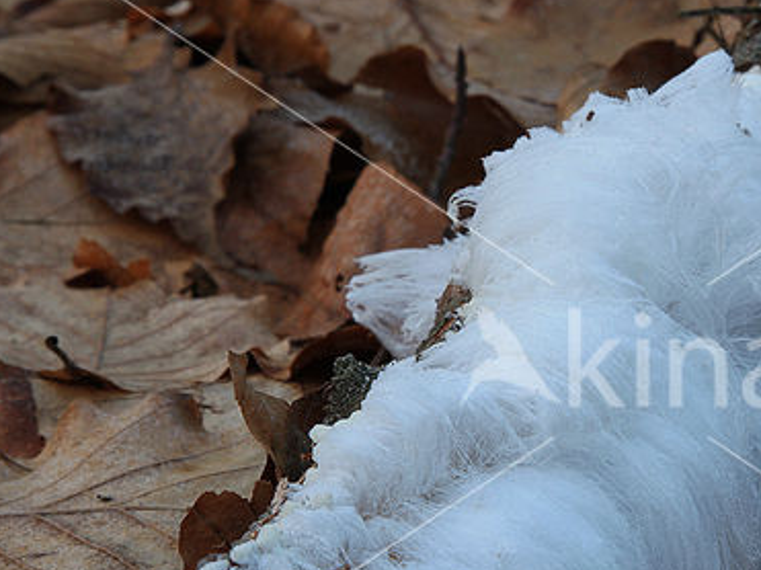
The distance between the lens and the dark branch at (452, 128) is 42.6 centimetres.
